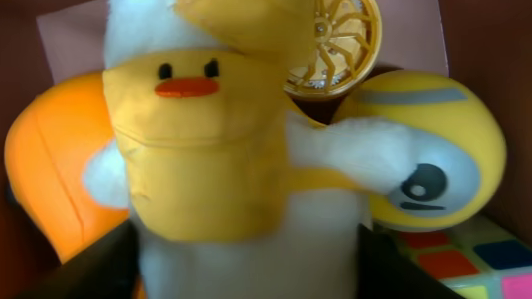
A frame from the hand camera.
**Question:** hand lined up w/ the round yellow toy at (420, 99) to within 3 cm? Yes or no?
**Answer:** no

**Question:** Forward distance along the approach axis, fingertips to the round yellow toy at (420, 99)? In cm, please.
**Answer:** 3.4 cm

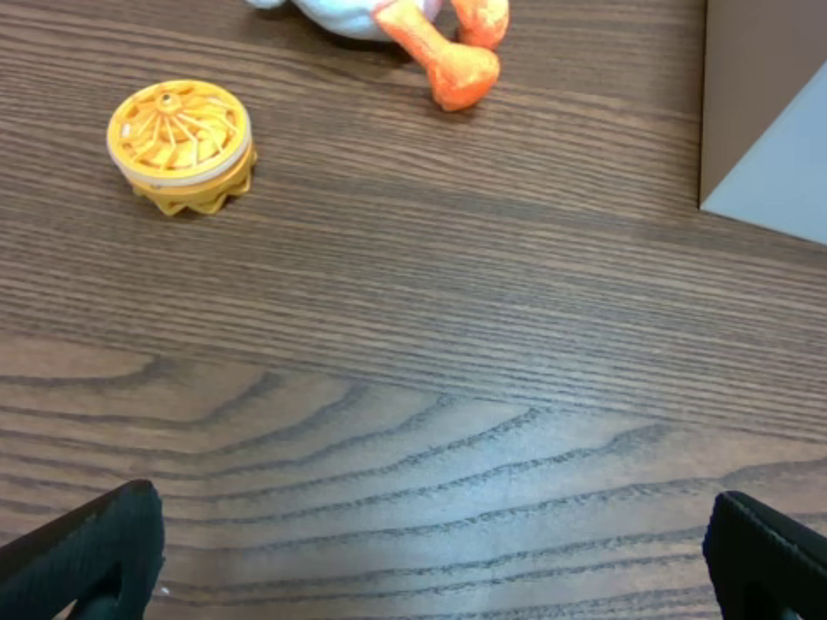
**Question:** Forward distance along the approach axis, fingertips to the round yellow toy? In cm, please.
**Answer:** 13.6 cm

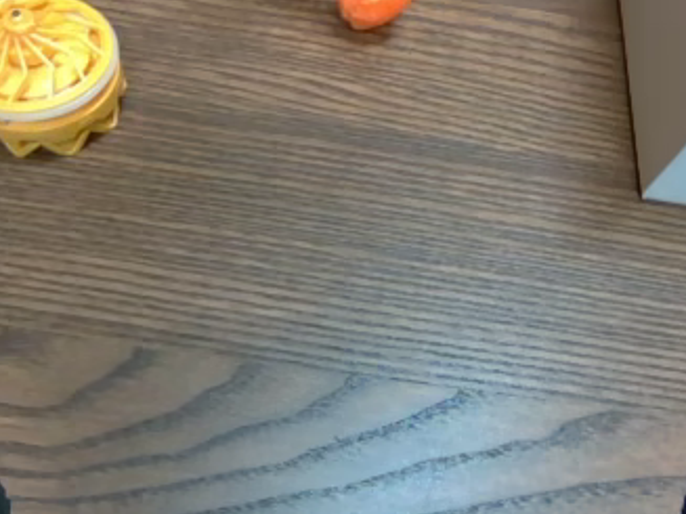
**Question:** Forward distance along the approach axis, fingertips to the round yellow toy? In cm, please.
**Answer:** 13.7 cm

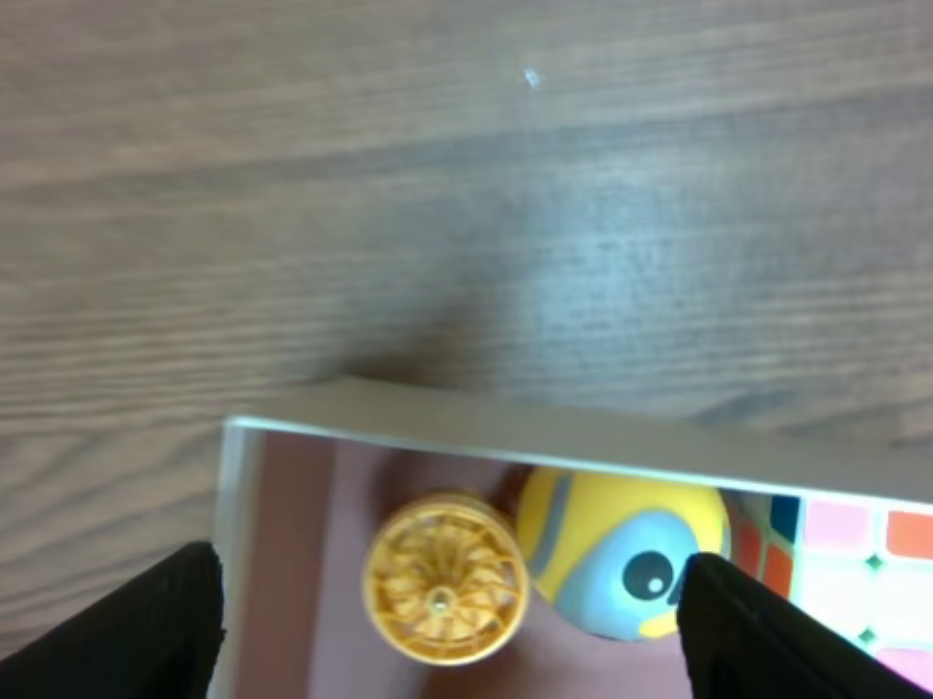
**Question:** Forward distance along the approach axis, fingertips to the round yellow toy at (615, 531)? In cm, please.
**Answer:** 5.2 cm

